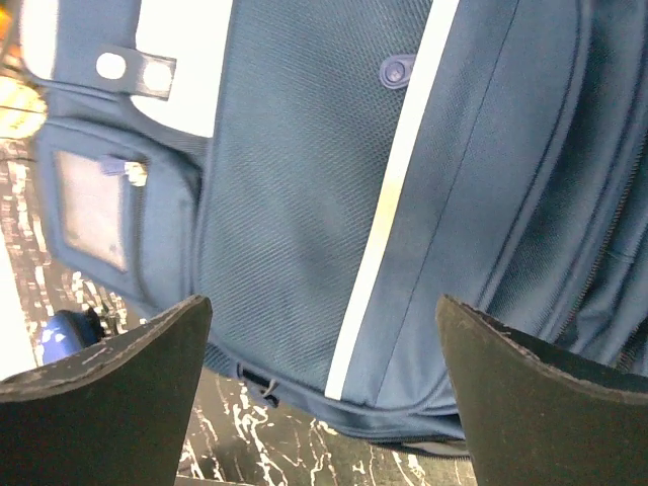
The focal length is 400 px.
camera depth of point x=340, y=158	18.0 centimeters.
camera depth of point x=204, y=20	20.0 centimeters.
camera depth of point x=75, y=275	54.6 centimeters.
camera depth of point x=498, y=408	9.4 centimeters.
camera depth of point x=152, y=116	23.3 centimeters.
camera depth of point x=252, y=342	23.2 centimeters.
